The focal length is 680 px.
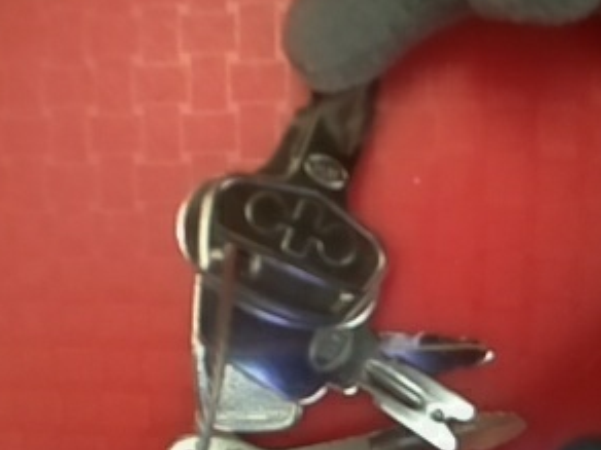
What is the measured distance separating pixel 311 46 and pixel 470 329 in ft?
0.173

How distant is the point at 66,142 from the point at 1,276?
27mm

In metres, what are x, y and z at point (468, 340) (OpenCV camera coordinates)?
(0.028, 0.019, 0.113)

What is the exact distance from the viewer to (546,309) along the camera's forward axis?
112mm

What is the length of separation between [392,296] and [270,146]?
0.032m

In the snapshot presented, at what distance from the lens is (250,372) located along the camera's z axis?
0.109 m

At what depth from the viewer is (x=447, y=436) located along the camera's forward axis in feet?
0.362

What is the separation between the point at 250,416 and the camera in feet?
0.368

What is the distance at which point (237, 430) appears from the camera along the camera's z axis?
11.3 cm

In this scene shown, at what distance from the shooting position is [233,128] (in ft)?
0.381

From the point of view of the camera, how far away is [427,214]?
11.3cm

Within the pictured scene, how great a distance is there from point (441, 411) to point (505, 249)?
0.029 metres

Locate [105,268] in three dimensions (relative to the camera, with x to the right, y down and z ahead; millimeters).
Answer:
(-34, 7, 119)

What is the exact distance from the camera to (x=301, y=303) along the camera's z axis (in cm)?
10.4

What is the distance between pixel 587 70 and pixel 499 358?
4.9 cm

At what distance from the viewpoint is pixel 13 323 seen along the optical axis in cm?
12.0

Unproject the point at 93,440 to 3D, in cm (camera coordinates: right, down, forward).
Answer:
(-3.8, 3.9, 12.0)
